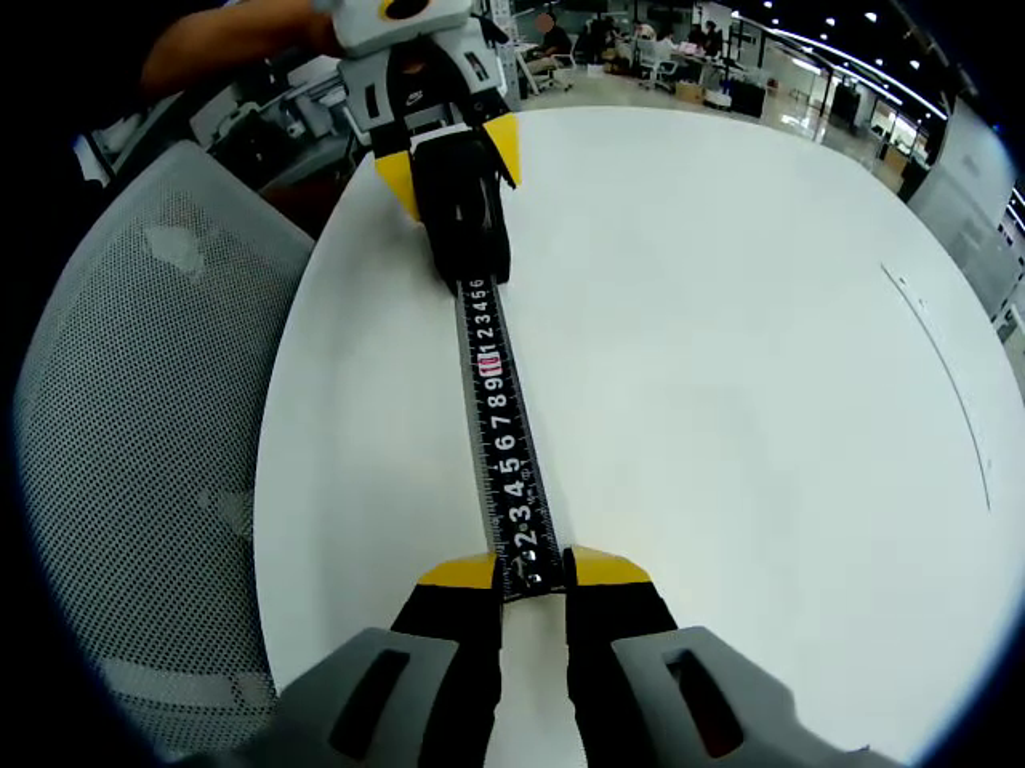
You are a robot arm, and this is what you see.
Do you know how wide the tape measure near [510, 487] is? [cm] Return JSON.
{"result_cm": 2.5}

